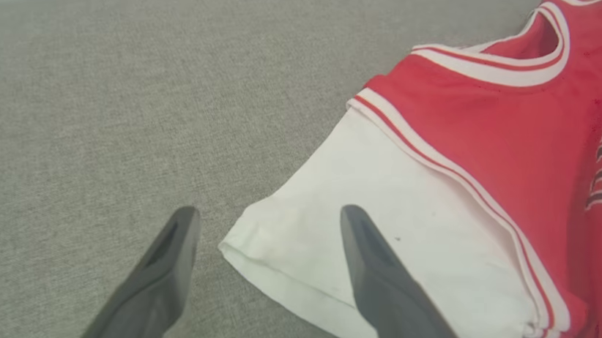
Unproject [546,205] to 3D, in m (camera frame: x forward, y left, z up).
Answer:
(0.200, -0.135, -0.020)

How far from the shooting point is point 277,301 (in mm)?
158

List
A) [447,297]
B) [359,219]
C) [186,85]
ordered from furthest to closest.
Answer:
[186,85] → [447,297] → [359,219]

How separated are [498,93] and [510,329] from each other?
15.5cm

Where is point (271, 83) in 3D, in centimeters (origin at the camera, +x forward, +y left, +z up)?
(24.0, 2.0, 5.6)

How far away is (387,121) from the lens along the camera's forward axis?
21.8 cm

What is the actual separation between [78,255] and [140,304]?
0.113m

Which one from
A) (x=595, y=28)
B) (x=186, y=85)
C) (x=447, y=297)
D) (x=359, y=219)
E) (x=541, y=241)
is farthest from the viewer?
(x=595, y=28)

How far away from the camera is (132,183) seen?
0.593 ft

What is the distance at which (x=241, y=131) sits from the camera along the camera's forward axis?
0.692 feet

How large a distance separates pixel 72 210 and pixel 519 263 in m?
0.216

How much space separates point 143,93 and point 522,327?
23.5 cm

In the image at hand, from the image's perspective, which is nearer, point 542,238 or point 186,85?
point 542,238

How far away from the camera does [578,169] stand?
0.715 feet

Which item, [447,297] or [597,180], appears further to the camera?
[597,180]

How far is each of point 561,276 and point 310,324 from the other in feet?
0.409

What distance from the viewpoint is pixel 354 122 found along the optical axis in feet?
0.722

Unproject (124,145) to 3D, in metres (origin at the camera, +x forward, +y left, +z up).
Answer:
(0.194, 0.098, 0.013)

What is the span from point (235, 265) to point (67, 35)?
8.65 inches

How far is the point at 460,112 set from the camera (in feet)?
0.753

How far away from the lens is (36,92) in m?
0.212

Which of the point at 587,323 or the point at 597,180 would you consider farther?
the point at 597,180

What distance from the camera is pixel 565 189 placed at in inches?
8.18
